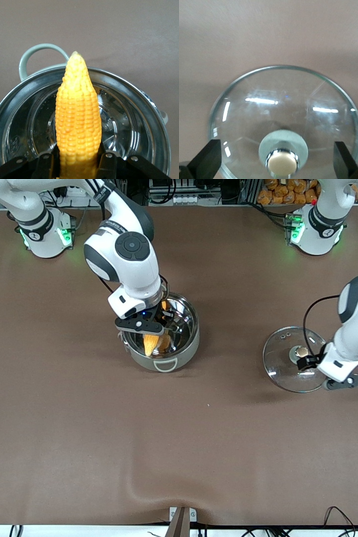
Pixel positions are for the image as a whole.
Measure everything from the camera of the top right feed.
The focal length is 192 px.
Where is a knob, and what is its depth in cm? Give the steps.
Location: (282, 162)
Edges: (266, 164), (298, 162)
Span in pixels = √((298 - 266)² + (164 - 162)²) = 32 px
Physical span ≈ 4.2 cm
Depth = focal length × physical span / span in pixels = 192 × 4.2 / 32 = 25.2 cm
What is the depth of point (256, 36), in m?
0.273
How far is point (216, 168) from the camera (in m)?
0.142
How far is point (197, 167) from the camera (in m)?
0.114
